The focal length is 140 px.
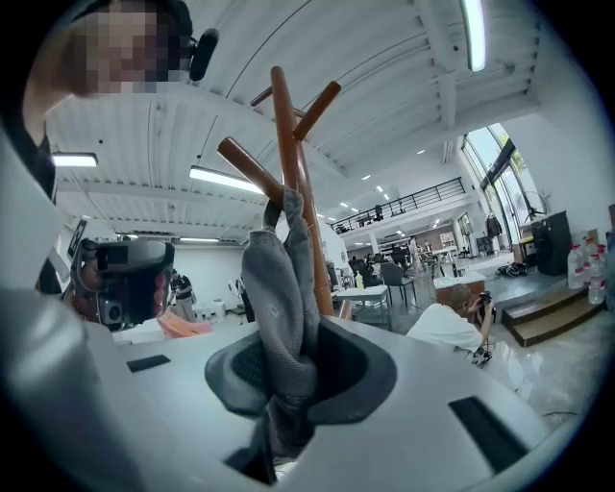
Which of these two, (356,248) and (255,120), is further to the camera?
(356,248)

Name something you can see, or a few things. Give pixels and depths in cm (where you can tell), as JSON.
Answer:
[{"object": "rack", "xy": [287, 162], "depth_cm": 17.0}, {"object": "cap", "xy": [278, 287]}]

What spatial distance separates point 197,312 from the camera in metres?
3.801

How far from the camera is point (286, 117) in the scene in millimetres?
184

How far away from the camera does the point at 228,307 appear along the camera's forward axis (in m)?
4.707

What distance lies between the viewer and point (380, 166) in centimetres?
220.0

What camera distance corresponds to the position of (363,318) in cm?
225.6

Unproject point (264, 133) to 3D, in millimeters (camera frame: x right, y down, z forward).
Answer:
(-445, -1234, 1361)

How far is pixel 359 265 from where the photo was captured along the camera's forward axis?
8.413 ft

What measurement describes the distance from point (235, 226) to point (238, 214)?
94.1 centimetres

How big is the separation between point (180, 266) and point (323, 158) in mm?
5018

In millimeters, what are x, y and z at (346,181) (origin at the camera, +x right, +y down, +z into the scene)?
(804, -1198, 2603)

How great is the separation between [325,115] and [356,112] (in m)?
0.401

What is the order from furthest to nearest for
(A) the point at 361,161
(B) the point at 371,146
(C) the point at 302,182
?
(A) the point at 361,161, (B) the point at 371,146, (C) the point at 302,182

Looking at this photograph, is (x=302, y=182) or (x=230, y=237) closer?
(x=302, y=182)

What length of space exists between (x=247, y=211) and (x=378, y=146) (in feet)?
10.069

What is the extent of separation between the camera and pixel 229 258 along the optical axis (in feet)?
16.029

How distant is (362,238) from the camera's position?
6194 millimetres
